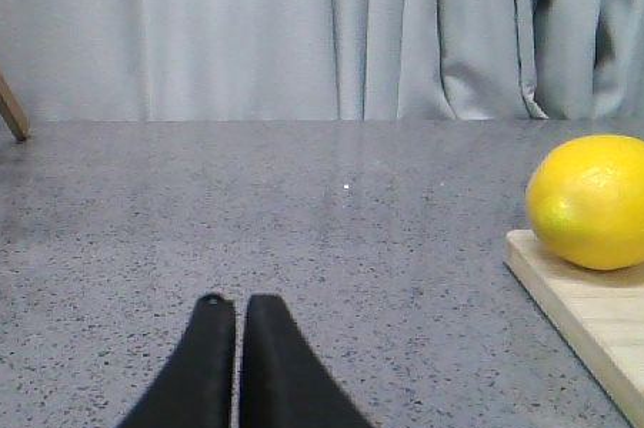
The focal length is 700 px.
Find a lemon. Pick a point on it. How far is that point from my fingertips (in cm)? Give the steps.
Where the fingertips would meet: at (238, 345), depth ≈ 11.6 cm
Lemon: at (606, 196), depth ≈ 32.0 cm
Forward = object depth − fingertip depth = 32.0 − 11.6 = 20.4 cm
Right of the fingertips ≈ 16.5 cm
Down from the fingertips ≈ -1.0 cm
Distance = √(forward² + right² + down²) = √(20.4² + 16.5² + (-1.0)²) = 26.3 cm
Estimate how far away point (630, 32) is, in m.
0.68
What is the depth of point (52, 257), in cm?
41.2
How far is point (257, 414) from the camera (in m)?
0.09
